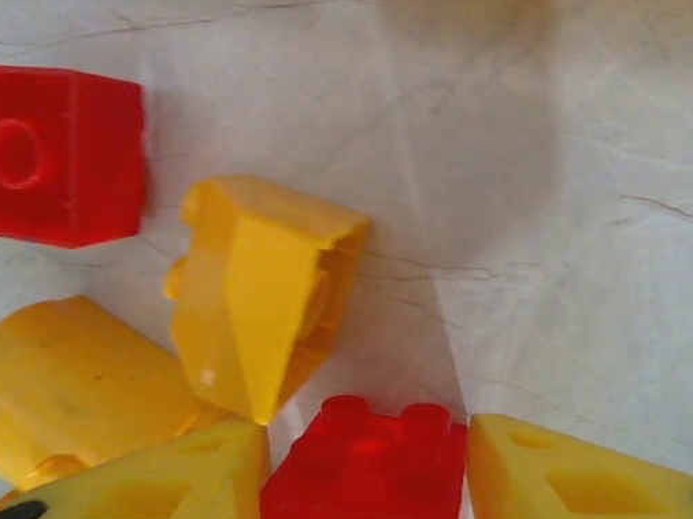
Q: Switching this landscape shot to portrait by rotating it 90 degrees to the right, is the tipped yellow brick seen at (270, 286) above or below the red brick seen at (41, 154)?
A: below
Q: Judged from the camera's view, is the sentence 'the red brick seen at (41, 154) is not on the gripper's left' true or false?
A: false
